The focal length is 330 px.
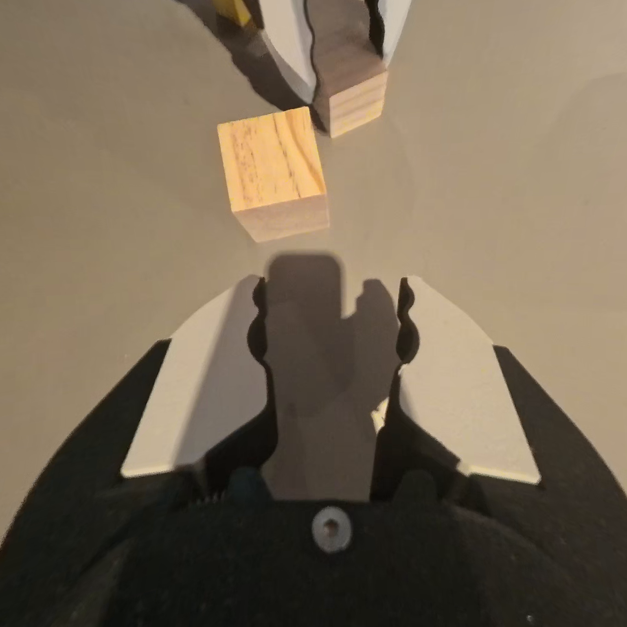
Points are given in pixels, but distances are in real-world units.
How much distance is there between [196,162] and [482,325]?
0.222m

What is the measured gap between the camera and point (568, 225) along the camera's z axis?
0.203 metres

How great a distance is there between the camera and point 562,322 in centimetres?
19.8

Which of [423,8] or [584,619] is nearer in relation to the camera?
[584,619]

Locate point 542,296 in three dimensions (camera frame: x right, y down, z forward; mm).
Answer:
(148, -11, 200)

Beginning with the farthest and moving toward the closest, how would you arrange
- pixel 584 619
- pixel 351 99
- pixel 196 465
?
pixel 351 99 → pixel 196 465 → pixel 584 619

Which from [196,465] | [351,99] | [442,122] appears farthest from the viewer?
[442,122]

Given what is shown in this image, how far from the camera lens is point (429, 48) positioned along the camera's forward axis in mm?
225

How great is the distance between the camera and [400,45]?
0.745 feet

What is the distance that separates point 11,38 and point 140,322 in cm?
24.1

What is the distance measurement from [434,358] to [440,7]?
0.930 feet

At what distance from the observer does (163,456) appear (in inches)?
2.57

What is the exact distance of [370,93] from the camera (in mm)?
196

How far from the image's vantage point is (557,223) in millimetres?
204

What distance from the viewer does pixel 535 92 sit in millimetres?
215

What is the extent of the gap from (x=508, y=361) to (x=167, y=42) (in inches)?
12.18

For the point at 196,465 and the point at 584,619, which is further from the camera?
the point at 196,465

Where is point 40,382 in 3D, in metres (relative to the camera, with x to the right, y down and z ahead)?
(-0.172, 0.043, 0.223)

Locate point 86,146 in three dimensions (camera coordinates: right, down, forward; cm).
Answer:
(-15.9, -11.8, 23.9)

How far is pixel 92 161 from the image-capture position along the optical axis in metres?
0.237

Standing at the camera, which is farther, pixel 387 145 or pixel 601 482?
pixel 387 145

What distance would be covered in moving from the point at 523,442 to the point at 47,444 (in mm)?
263

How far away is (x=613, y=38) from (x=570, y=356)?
0.230 m
